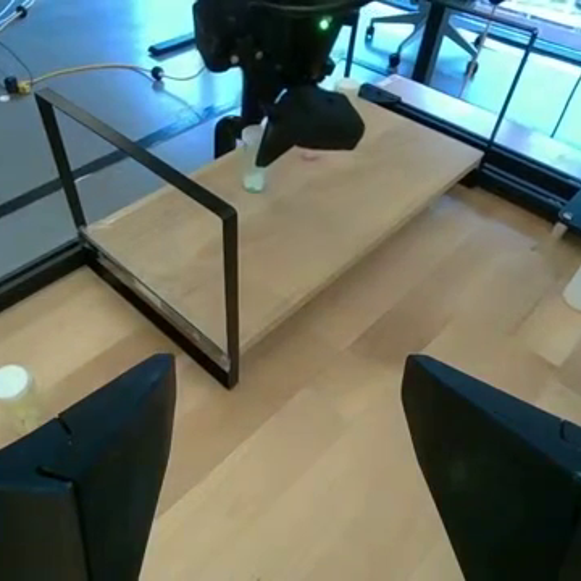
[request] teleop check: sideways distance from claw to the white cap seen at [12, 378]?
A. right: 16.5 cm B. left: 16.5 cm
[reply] B
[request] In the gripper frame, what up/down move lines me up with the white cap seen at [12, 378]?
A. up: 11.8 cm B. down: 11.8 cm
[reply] B
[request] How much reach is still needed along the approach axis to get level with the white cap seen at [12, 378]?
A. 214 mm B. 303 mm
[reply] A
